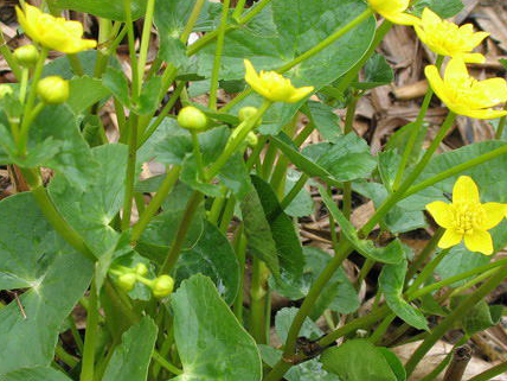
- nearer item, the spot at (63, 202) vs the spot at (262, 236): The spot at (63, 202)
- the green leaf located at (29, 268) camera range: 47.5 centimeters
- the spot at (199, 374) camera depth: 45.3 centimeters
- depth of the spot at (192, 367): 45.8 centimeters
